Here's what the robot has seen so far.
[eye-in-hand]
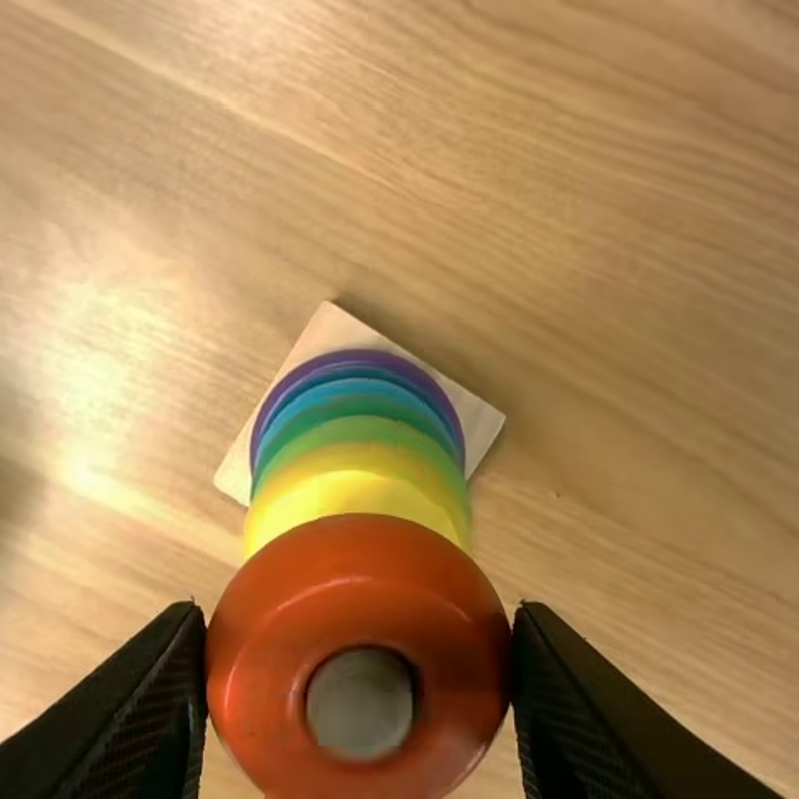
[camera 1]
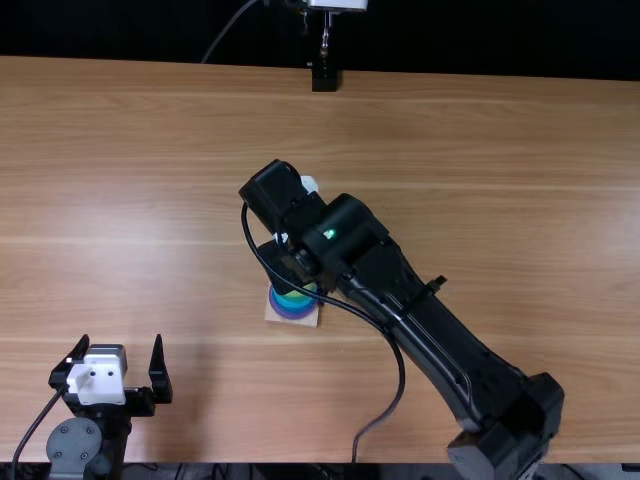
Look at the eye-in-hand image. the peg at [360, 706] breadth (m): 0.014
